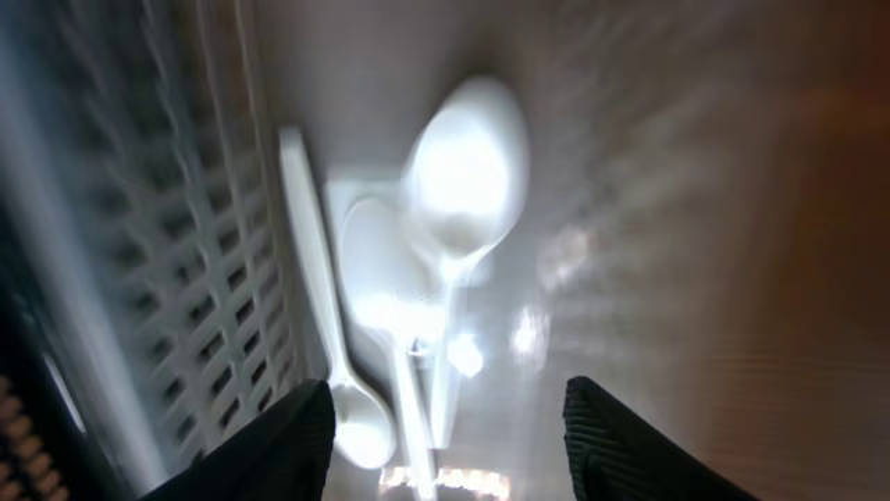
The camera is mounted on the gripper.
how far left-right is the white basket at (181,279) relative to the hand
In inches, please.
Compared with the fingertips, the white basket at (181,279) sits off to the side by 2.8 in to the left.
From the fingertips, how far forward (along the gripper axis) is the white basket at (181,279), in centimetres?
Looking down the gripper's axis, the fingertips are behind the white basket at (181,279) by 3.4 cm.
